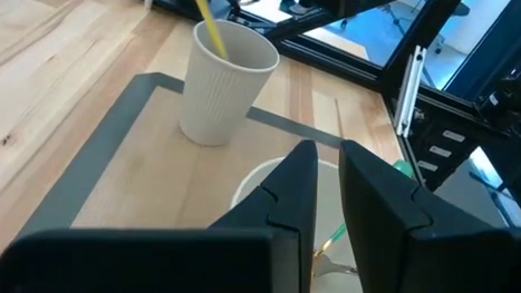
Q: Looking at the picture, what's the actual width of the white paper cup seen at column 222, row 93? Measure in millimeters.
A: 73
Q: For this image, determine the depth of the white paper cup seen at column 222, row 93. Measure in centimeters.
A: 33.9
